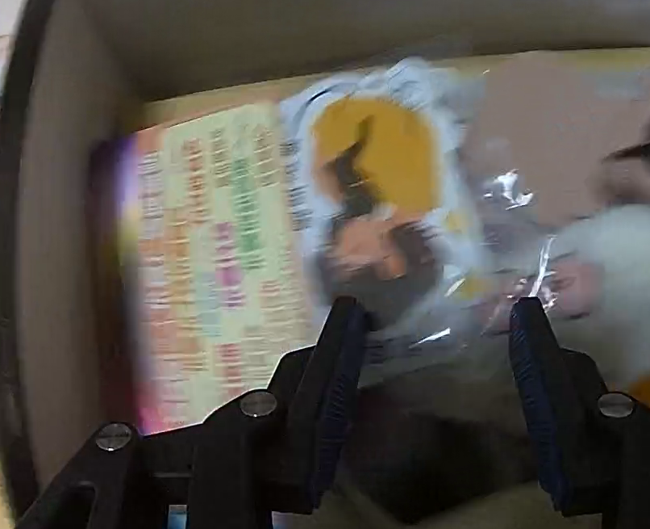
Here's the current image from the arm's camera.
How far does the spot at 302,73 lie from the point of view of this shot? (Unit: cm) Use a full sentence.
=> Along the camera's viewing axis, the spot at 302,73 is 20.7 centimeters out.
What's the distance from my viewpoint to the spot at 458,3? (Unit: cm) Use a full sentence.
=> From where the picture was taken, the spot at 458,3 is about 17.3 centimeters away.
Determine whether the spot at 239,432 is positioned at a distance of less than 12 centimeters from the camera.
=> Yes.
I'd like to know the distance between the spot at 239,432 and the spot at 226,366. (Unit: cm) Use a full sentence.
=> The straight-line distance between the spot at 239,432 and the spot at 226,366 is 6.5 centimeters.
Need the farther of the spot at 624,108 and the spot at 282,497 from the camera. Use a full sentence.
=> Checking the spot at 624,108 against the spot at 282,497, the farther from the camera turns out to be the spot at 624,108.
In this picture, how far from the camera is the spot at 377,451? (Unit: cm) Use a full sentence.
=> The spot at 377,451 appears at a camera distance of 13.2 centimeters.
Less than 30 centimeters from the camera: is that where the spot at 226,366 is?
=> Yes.
